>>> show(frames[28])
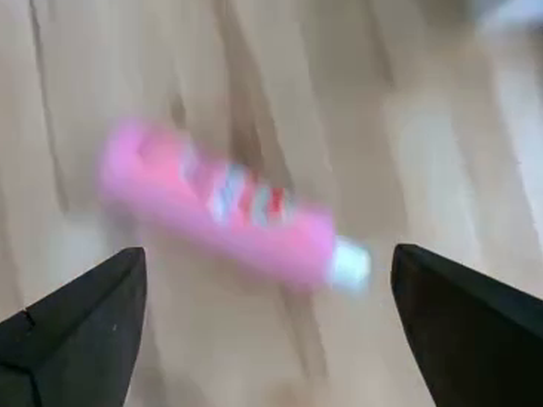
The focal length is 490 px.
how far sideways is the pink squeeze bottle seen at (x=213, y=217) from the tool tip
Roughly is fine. Left by 2 centimetres
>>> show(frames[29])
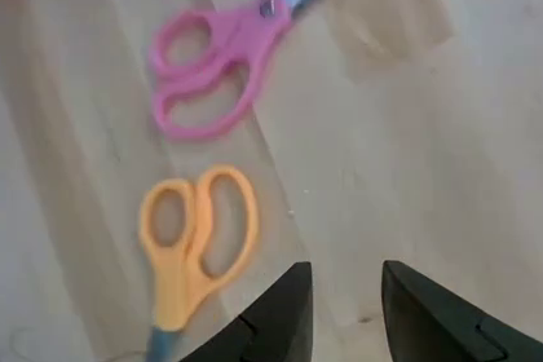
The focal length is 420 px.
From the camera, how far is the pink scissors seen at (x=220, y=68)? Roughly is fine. 18 centimetres
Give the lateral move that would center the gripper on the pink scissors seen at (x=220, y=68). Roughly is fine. Left by 5 centimetres
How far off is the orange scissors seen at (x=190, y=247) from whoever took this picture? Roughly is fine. 19 centimetres
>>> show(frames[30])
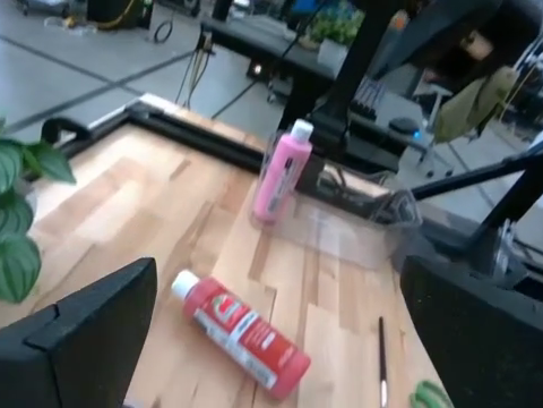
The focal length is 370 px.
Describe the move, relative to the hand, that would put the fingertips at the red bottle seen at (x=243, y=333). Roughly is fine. Left by 1 centimetre; down by 18 centimetres; forward by 19 centimetres
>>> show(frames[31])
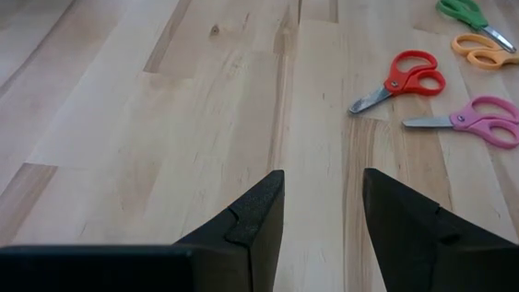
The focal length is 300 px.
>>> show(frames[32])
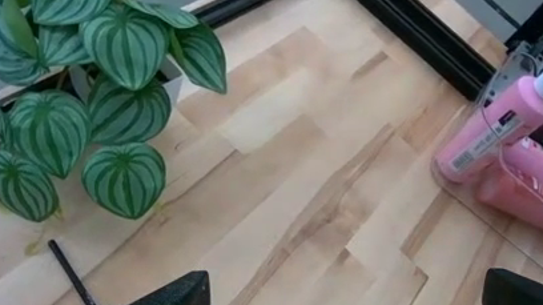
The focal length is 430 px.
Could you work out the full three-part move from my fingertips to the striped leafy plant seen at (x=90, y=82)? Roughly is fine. Left by 17 centimetres; up by 4 centimetres; forward by 24 centimetres
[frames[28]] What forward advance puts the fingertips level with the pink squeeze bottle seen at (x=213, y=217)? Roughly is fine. 14 centimetres
